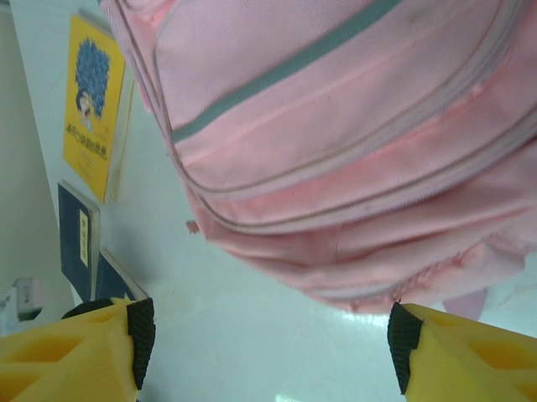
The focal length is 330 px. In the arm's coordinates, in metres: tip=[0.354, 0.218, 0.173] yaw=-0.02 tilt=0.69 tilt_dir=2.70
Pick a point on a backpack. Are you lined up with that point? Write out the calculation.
Backpack: pixel (351, 141)
Spot straight below the gripper: (376, 242)
Offset right in the image: about -0.014 m
Offset up in the image: about 0.049 m
Image right, in the arm's axes = (cos(yaw), sin(yaw)) = (cos(-0.02), sin(-0.02)) = (1.000, -0.020)
Image up, in the arm's axes = (-sin(yaw), cos(yaw)) = (0.020, 1.000)
Move = offset right * image right + offset up * image up = -0.014 * (1.000, -0.020) + 0.049 * (0.020, 1.000) = (-0.013, 0.049) m
New position = tip + move = (0.354, 0.218) + (-0.013, 0.049) = (0.341, 0.267) m
Distance to move = sqrt((-0.013)^2 + 0.049^2) = 0.051 m
Lined up (within 0.02 m)? 0.051 >= 0.02, so no
